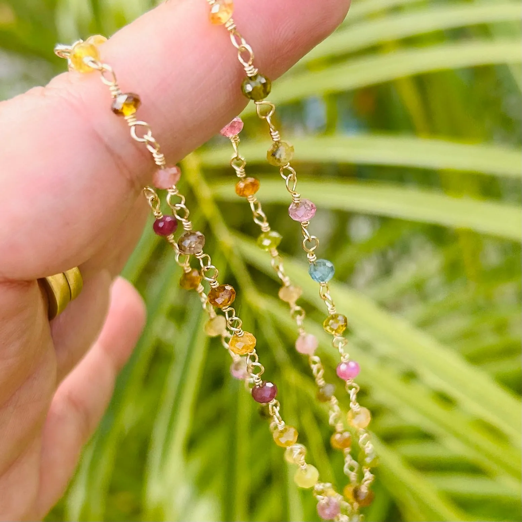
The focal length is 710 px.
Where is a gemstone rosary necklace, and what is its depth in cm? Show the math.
Pixel: (226, 292)
Edge pixels: (102, 36), (362, 519)
Apparent size = √((362 − 102)² + (519 − 36)²) = 549 px
Real size ≈ 8.1 cm
Distance = focal length × real size / apparent size = 710 × 8.1 / 549 = 10.5 cm
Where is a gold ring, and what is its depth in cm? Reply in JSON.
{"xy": [62, 290], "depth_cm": 10.4}
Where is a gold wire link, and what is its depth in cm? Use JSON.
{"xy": [242, 50], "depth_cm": 9.0}
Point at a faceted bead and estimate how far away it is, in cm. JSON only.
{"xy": [256, 87], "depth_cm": 9.0}
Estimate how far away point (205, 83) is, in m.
0.09
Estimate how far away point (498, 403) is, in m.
0.12
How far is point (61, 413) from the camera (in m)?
0.13
